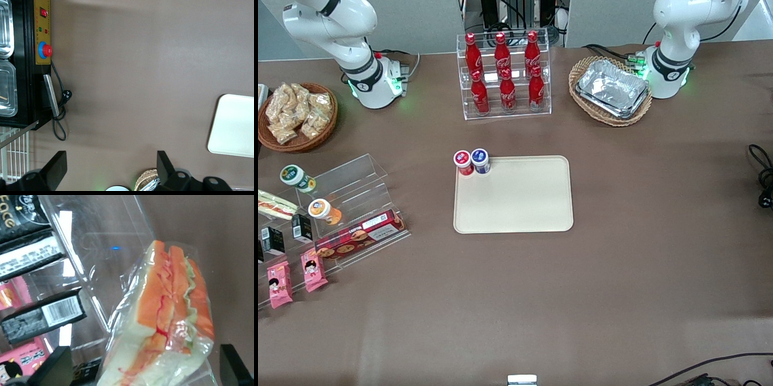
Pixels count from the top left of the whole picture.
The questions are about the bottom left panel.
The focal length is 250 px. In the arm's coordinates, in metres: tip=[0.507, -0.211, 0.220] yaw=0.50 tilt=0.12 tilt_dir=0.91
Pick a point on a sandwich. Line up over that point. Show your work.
Sandwich: pixel (165, 325)
Spot straight below the gripper: (148, 347)
Error right in the image ~ 0.009 m
Error up in the image ~ 0.020 m
Image right, in the arm's axes = (cos(yaw), sin(yaw)) = (cos(0.50), sin(0.50)) = (0.878, 0.479)
Image up, in the arm's axes = (-sin(yaw), cos(yaw)) = (-0.479, 0.878)
Move = error right * image right + error up * image up = 0.009 * (0.878, 0.479) + 0.020 * (-0.479, 0.878) = (-0.002, 0.022) m
Target = tip + move = (0.507, -0.211) + (-0.002, 0.022) = (0.505, -0.189) m
Distance to move = sqrt((-0.002)**2 + 0.022**2) = 0.022 m
Already lined up (within 0.02 m)? 0.022 >= 0.02, so no
